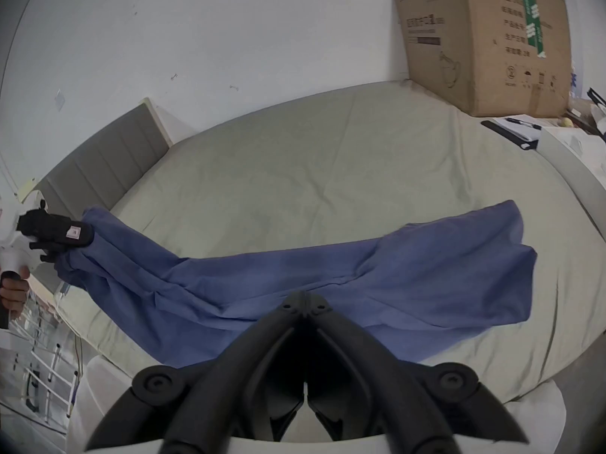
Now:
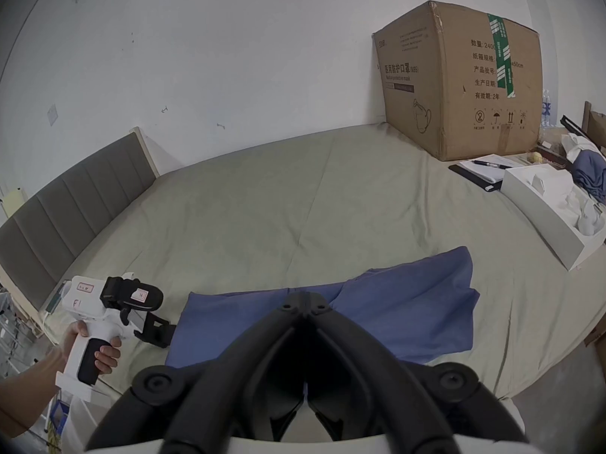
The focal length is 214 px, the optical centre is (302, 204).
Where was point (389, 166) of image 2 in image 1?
[417, 118]
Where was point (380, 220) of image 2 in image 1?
[414, 172]
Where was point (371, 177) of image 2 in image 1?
[400, 129]
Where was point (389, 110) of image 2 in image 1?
[413, 66]
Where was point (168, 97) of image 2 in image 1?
[176, 64]
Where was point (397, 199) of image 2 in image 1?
[430, 151]
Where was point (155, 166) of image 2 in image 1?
[167, 134]
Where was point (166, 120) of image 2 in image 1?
[176, 87]
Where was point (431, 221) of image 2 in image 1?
[471, 175]
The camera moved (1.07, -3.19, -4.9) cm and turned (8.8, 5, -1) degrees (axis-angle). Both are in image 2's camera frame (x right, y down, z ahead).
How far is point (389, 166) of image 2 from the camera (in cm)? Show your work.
Match in image 1: (417, 118)
Lens distortion: too large to triangulate
Depth by eye: about 60.9 cm
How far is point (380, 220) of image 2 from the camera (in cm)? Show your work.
Match in image 1: (414, 172)
Lens distortion: too large to triangulate
Depth by eye: about 41.7 cm
